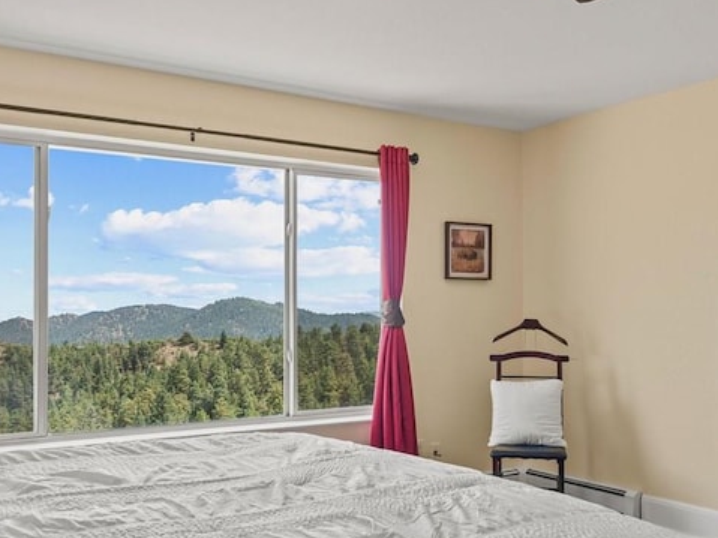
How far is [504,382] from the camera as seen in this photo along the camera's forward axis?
4.81 metres

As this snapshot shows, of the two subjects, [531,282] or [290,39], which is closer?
[290,39]

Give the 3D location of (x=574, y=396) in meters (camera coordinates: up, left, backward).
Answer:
(-0.85, -1.44, -5.11)

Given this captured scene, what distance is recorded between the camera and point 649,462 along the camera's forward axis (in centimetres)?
460

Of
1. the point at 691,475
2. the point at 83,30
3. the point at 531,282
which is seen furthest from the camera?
the point at 531,282

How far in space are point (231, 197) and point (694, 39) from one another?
8.50 ft

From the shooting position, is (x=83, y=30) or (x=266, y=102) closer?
(x=83, y=30)

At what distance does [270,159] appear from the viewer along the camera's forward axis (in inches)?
180

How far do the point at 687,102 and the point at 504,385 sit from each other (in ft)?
6.50

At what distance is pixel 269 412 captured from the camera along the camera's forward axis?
4.59 metres

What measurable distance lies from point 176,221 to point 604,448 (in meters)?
3.02

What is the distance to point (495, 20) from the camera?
3417 millimetres

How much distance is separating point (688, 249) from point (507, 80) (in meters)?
1.43

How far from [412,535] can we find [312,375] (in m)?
2.98

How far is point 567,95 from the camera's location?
4632 mm

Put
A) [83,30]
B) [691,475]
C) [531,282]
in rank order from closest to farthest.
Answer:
[83,30]
[691,475]
[531,282]

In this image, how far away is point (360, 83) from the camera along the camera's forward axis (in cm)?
441

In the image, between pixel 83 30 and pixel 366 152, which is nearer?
pixel 83 30

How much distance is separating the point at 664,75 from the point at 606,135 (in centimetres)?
76

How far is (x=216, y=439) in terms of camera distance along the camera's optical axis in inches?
122

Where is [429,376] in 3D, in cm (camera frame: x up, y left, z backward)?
(-71, -46, -505)

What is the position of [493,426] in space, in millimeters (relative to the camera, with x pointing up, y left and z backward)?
(-978, -838, -4754)

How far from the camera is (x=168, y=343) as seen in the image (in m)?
4.34
